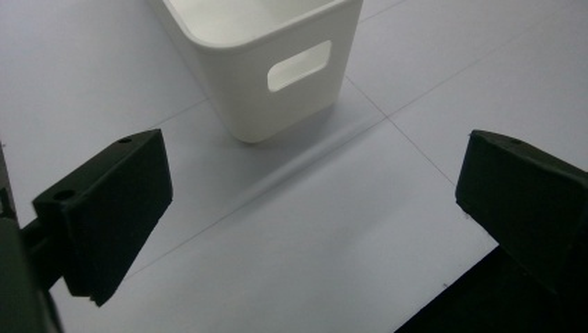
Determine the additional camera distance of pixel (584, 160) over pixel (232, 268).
2.8 centimeters.
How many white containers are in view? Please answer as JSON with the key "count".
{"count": 1}
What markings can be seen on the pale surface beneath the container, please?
Thin, straight crossing lines
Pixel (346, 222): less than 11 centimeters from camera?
No.
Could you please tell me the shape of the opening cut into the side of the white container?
A rounded rectangle
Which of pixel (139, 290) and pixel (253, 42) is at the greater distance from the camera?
Pixel (139, 290).
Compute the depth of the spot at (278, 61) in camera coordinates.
14.9 centimeters.
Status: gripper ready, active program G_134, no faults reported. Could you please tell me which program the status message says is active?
G_134
